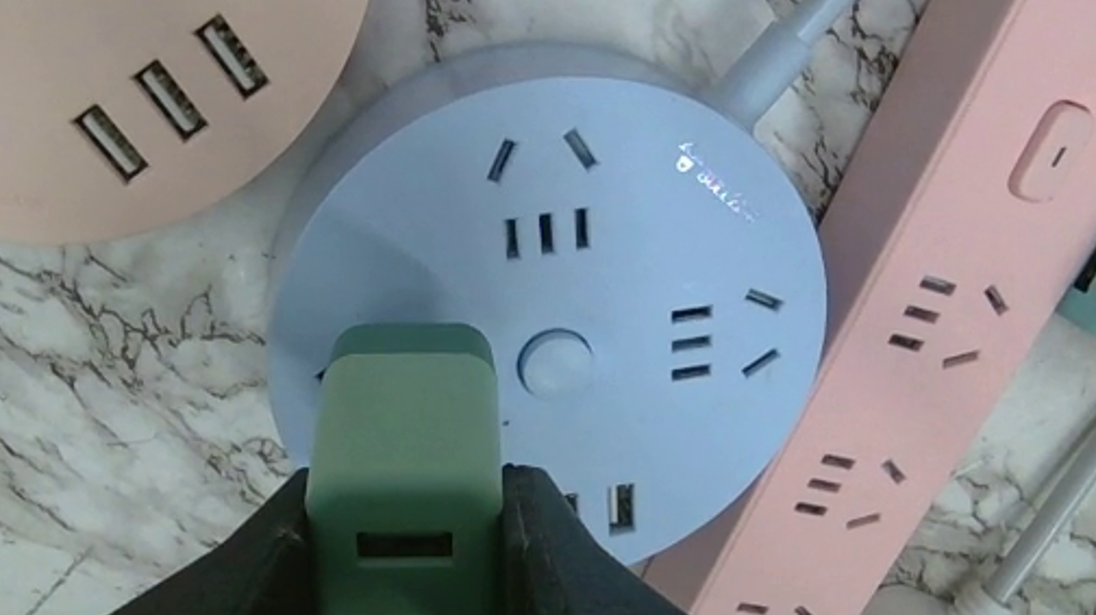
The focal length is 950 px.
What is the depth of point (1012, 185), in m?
0.175
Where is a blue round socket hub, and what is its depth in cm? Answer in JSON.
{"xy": [544, 205], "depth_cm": 16.4}
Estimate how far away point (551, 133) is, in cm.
15.8
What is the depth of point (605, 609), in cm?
8.8
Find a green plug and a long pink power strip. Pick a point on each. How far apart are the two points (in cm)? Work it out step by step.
Green plug: at (403, 487), depth ≈ 12.2 cm
Long pink power strip: at (1077, 20), depth ≈ 16.3 cm
Difference in the image plane ≈ 13.8 cm
Depth difference = 16.3 - 12.2 = 4.1 cm
Total distance = sqrt(difference in the image plane^2 + depth difference^2) = sqrt(13.8^2 + 4.1^2) = 14.4 cm
